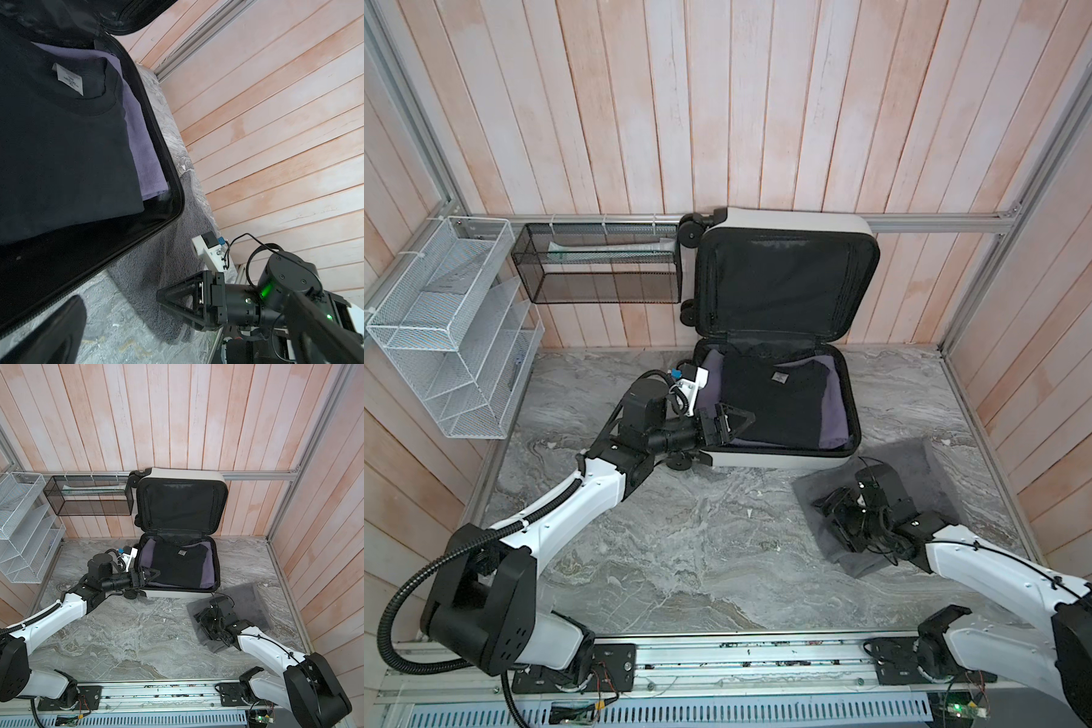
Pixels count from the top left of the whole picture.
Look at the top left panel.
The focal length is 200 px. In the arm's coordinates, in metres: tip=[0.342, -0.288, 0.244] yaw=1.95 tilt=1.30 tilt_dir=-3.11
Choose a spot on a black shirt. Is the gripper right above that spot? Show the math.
Black shirt: pixel (25, 142)
Going straight down, the gripper lands at: (5, 338)
Error right in the image ≈ -0.076 m, after correcting for the viewing angle (in raw pixels, the point is right of the landing spot)
Error up in the image ≈ 0.136 m
Image right, in the arm's axes = (cos(yaw), sin(yaw)) = (cos(1.95), sin(1.95)) = (-0.370, 0.929)
Image up, in the arm's axes = (-sin(yaw), cos(yaw)) = (-0.929, -0.370)
Move = error right · image right + error up · image up = -0.076 · (-0.370, 0.929) + 0.136 · (-0.929, -0.370) = (-0.098, -0.121) m
New position = tip + move = (0.342, -0.288) + (-0.098, -0.121) = (0.244, -0.409) m
Distance to move = √((-0.098)² + (-0.121)²) = 0.156 m
Lined up (within 0.02 m)? 0.156 ≥ 0.02, so no
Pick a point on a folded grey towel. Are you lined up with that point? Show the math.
Folded grey towel: pixel (161, 258)
Going straight down, the gripper lands at: (5, 338)
Error right in the image ≈ 0.210 m
Error up in the image ≈ 0.135 m
Image right, in the arm's axes = (cos(yaw), sin(yaw)) = (cos(1.95), sin(1.95)) = (-0.370, 0.929)
Image up, in the arm's axes = (-sin(yaw), cos(yaw)) = (-0.929, -0.370)
Move = error right · image right + error up · image up = 0.210 · (-0.370, 0.929) + 0.135 · (-0.929, -0.370) = (-0.203, 0.145) m
New position = tip + move = (0.342, -0.288) + (-0.203, 0.145) = (0.139, -0.143) m
Distance to move = √((-0.203)² + 0.145²) = 0.249 m
Lined up (within 0.02 m)? 0.249 ≥ 0.02, so no
